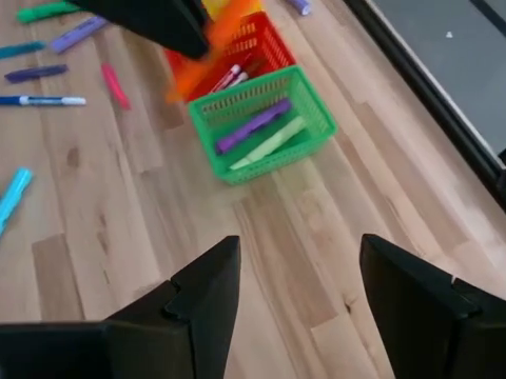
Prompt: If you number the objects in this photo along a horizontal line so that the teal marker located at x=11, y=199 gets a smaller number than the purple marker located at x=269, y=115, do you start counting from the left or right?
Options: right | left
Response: left

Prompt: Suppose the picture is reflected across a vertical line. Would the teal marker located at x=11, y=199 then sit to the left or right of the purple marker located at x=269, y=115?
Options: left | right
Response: right

